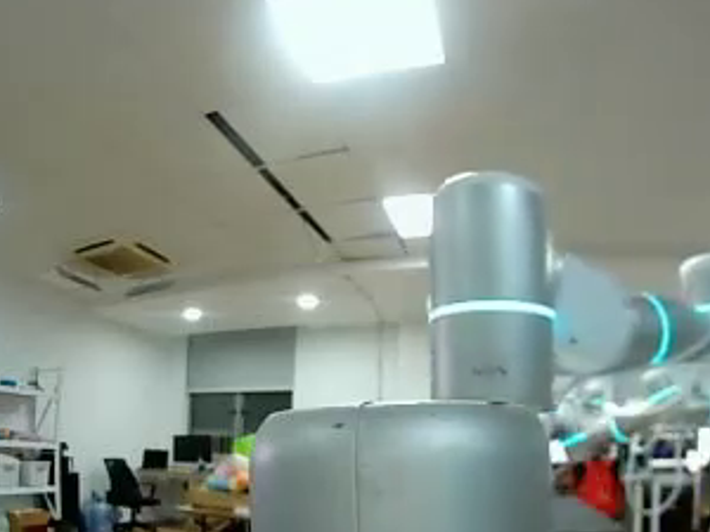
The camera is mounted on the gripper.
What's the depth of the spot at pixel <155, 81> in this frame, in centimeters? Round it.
roughly 215cm

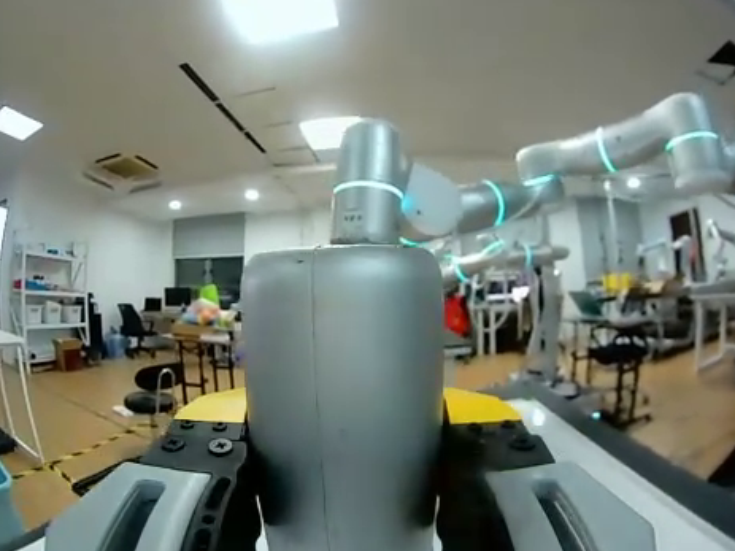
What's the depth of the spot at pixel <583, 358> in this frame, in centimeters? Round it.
roughly 218cm

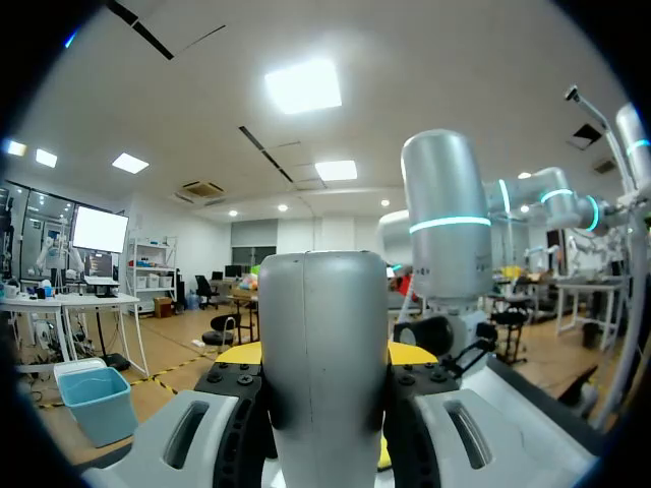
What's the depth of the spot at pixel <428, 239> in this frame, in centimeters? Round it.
roughly 20cm

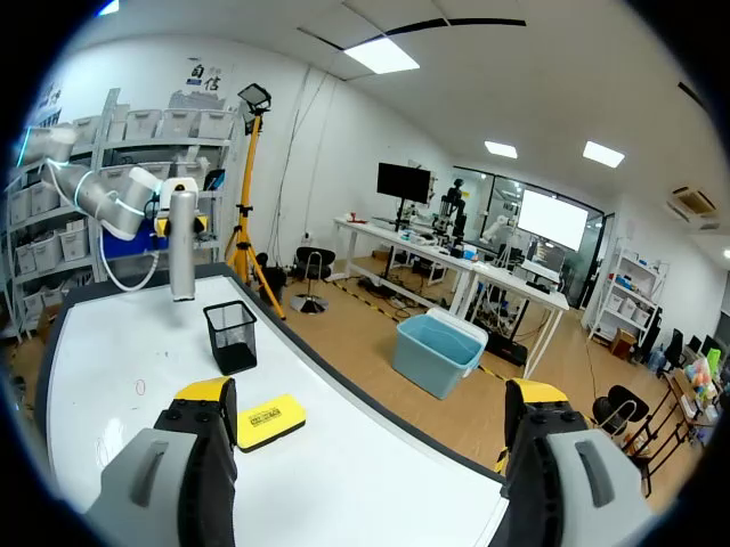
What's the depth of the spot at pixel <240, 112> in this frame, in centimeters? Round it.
roughly 170cm

